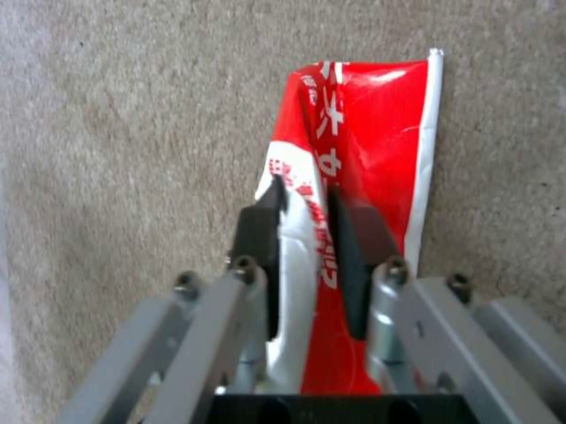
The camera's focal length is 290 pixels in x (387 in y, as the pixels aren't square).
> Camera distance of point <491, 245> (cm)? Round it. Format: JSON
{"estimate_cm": 13}
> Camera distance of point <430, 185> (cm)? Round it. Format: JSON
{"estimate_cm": 13}
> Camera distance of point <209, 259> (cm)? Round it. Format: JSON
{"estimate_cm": 20}
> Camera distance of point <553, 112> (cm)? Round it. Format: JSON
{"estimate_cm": 11}
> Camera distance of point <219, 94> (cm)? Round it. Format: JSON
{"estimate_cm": 18}
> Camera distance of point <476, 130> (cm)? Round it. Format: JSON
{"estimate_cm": 12}
